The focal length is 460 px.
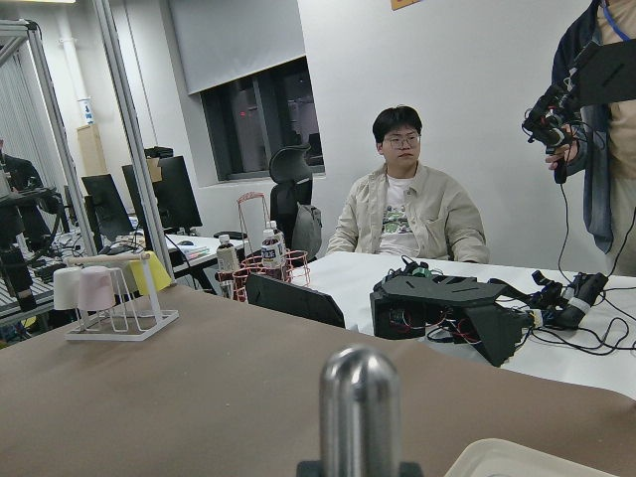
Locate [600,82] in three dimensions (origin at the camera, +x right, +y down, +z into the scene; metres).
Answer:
(0.601, -0.329, 0.977)

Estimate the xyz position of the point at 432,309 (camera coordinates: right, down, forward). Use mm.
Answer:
(238, 152, 965)

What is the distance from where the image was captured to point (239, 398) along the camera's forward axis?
0.692 metres

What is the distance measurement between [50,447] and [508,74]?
2401 mm

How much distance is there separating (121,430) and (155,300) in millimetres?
399

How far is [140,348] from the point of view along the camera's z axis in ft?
3.091

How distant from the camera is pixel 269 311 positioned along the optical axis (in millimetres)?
1020

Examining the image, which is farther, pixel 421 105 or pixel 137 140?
pixel 421 105

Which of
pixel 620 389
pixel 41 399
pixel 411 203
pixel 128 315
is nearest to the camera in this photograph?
pixel 620 389

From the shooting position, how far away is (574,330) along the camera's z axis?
0.931 m

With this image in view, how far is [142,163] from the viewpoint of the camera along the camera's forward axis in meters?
1.244

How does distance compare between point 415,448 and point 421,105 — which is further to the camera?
point 421,105

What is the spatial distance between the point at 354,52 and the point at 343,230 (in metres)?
1.371

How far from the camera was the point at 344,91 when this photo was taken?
3011 mm

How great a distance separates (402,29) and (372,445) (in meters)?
2.822

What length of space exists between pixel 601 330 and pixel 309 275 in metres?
0.892

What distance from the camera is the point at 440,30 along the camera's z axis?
2.470 m

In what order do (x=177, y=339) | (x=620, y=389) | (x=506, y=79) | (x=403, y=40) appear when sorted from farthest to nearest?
(x=403, y=40) > (x=506, y=79) > (x=177, y=339) > (x=620, y=389)

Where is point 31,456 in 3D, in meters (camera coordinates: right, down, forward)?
(-0.399, 0.305, 0.633)

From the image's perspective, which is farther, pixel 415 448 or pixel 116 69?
pixel 116 69

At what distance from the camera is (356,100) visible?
296.6 centimetres

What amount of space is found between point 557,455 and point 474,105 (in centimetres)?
227.2

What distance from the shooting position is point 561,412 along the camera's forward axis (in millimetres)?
540
